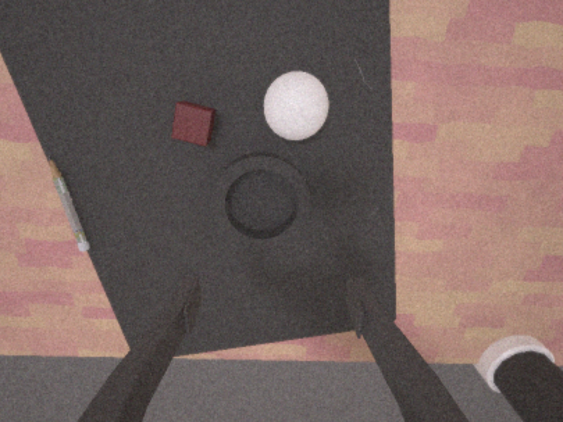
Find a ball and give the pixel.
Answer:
(296, 106)

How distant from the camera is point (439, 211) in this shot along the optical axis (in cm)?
38.4

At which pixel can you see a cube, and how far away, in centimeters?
(193, 122), 30.4 centimeters

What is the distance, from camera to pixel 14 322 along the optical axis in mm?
409

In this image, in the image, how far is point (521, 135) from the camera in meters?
0.358

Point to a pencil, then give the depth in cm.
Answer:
(68,207), 34.7 cm

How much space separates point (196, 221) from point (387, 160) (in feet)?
0.712

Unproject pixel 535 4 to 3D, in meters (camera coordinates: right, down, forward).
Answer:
(0.229, -0.186, 0.317)

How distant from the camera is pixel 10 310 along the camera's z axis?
0.402m

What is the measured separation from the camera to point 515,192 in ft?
1.248

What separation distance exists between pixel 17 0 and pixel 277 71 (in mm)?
233

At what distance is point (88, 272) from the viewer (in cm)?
38.9

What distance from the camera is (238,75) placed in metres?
0.322

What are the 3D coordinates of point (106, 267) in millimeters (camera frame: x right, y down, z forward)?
(-208, 67, 385)

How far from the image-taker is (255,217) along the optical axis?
373 millimetres

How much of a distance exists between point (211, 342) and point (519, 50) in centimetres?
46.6

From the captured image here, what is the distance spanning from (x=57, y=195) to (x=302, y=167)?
266 millimetres
